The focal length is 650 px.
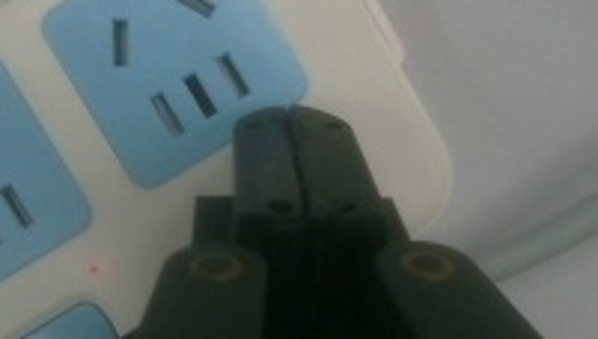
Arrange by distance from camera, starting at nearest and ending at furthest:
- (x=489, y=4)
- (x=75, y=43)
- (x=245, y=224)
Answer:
(x=245, y=224), (x=75, y=43), (x=489, y=4)

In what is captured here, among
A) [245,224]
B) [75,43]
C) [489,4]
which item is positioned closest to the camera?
[245,224]

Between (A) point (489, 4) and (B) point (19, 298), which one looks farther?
(A) point (489, 4)

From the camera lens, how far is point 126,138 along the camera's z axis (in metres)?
0.106

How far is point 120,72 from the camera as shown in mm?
104

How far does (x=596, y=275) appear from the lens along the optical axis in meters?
0.155

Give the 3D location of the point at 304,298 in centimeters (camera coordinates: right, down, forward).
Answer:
(0.0, 1.6, 8.0)

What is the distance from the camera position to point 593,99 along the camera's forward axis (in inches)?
5.92

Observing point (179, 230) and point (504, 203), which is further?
point (504, 203)

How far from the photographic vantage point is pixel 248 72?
108mm

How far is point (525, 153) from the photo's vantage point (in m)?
0.150

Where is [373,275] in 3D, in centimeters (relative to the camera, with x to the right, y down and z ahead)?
(0.8, 1.2, 7.4)

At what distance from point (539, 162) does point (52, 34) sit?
108mm

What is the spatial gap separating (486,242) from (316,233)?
0.275 ft

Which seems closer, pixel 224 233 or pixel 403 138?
pixel 224 233

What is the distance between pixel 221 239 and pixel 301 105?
3.6 cm

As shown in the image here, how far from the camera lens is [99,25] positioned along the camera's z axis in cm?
10.3

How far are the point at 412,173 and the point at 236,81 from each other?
3.4 centimetres

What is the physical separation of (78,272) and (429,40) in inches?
3.44

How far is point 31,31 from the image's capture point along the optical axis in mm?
101

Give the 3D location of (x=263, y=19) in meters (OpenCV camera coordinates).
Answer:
(-0.006, -0.025, 0.108)

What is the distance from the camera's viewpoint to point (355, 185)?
82mm

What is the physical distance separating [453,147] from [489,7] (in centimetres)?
3.2
